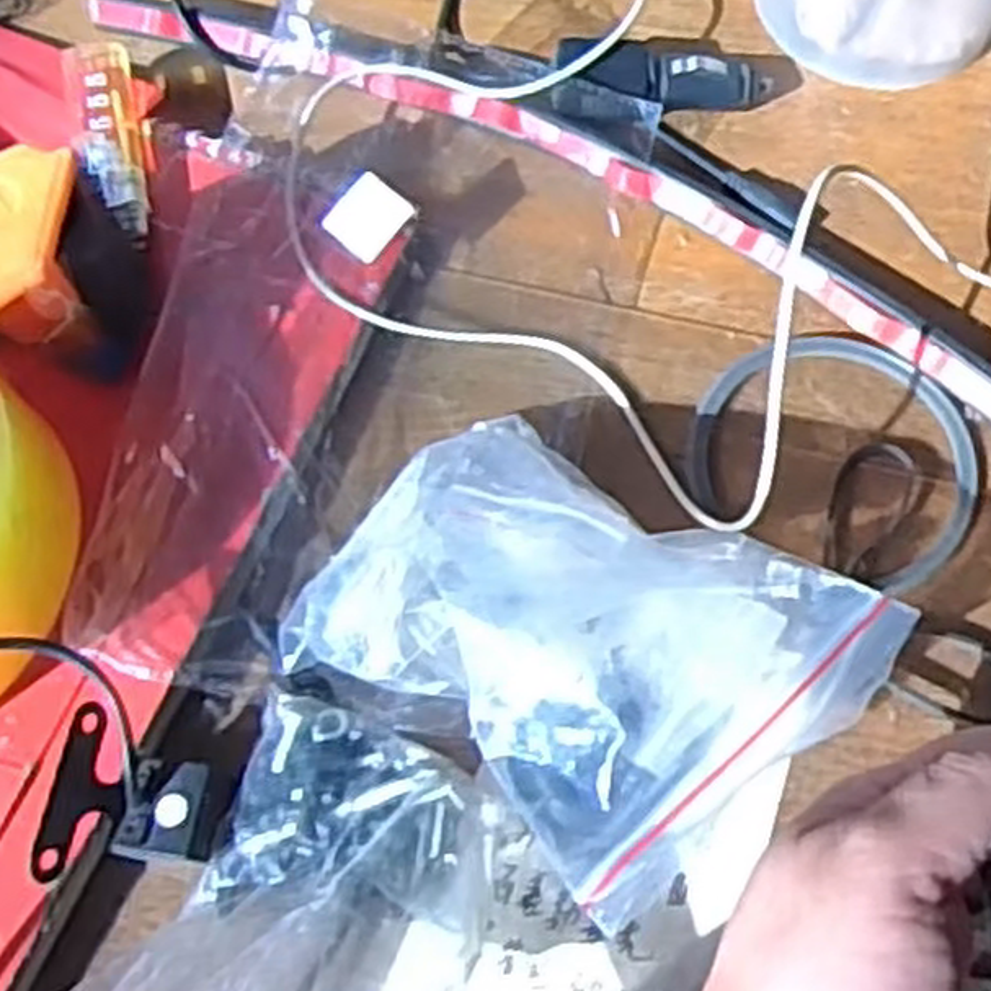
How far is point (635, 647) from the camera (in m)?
0.29
